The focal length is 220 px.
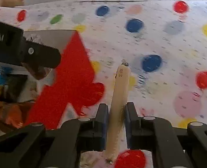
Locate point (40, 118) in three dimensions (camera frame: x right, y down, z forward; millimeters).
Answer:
(-78, 44, 261)

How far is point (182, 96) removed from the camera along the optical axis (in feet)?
1.074

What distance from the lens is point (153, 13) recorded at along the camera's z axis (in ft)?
1.616

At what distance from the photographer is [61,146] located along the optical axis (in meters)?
0.075

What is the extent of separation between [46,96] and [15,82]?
183 mm

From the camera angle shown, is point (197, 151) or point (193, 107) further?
point (193, 107)

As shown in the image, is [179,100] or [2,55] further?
[179,100]

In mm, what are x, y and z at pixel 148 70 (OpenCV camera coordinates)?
(79, -23, 382)

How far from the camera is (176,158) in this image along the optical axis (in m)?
0.065

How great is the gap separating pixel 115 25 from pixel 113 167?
12.88 inches

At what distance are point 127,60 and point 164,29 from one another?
0.375ft

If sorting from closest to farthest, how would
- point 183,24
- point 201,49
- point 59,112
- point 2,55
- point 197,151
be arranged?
point 197,151 → point 2,55 → point 59,112 → point 201,49 → point 183,24

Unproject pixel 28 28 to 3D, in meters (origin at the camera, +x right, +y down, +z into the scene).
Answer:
(-0.225, -0.162, 0.609)

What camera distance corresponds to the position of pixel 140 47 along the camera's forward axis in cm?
42.6

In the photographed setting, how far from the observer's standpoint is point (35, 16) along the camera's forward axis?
2.104 feet

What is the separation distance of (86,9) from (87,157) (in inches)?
16.49

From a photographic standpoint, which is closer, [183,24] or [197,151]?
[197,151]

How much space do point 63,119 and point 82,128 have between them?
0.221 metres

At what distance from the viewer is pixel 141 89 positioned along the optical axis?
1.182 feet

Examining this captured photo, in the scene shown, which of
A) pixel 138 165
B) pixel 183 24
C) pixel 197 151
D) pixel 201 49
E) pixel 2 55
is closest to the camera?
pixel 197 151

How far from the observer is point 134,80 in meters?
0.376

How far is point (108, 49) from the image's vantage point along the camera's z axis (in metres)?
0.448

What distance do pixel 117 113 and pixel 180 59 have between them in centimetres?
28.0
